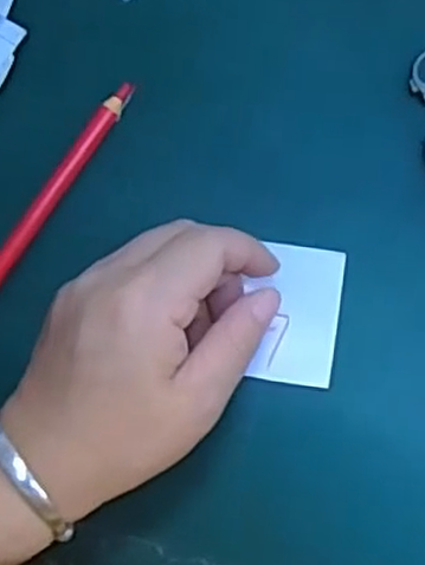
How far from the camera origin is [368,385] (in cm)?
33.1

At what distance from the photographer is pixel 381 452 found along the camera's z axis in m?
0.329

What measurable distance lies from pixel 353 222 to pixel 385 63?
0.075 m

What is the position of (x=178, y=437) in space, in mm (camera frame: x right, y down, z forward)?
(-12, 55, 290)

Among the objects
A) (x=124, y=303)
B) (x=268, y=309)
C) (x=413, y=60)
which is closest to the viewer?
(x=124, y=303)

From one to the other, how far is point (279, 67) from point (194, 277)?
4.78 inches

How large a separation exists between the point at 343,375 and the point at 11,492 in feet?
0.443

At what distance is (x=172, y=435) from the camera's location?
28.8 cm

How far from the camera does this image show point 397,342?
13.06 inches

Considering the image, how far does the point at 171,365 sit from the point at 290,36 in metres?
0.163

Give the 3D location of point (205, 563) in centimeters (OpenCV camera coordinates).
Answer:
(-0.2, 11.0, 32.6)

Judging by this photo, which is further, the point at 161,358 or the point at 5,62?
the point at 5,62

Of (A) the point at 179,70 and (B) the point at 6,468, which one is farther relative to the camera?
(A) the point at 179,70

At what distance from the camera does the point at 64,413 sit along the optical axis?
0.923ft

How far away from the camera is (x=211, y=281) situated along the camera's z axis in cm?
29.0

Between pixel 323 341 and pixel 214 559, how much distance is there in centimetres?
9.6

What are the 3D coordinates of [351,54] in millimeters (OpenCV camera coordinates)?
(62, -102, 347)

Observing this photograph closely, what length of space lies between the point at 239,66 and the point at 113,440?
0.174 m

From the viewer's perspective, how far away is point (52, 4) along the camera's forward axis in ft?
1.168

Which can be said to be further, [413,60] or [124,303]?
[413,60]

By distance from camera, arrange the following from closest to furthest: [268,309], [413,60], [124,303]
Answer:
[124,303] → [268,309] → [413,60]

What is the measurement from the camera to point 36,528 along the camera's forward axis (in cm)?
28.5

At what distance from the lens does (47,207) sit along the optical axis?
0.343 metres
